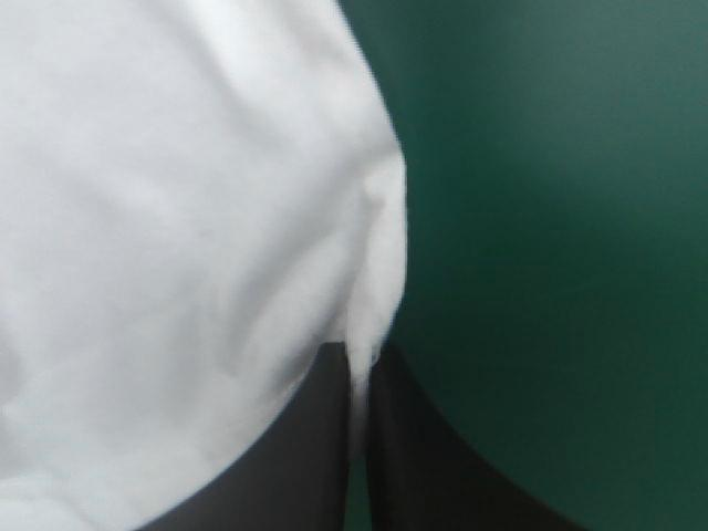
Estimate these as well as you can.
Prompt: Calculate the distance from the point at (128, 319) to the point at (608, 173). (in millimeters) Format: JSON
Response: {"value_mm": 107}

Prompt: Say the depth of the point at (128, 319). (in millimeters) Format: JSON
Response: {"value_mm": 127}

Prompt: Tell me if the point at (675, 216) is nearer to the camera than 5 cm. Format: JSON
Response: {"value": false}

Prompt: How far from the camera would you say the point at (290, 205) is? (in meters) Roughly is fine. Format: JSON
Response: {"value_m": 0.11}

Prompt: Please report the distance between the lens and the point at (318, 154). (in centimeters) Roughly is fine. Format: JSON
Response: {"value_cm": 11}

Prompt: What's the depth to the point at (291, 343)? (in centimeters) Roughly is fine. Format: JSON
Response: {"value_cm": 12}

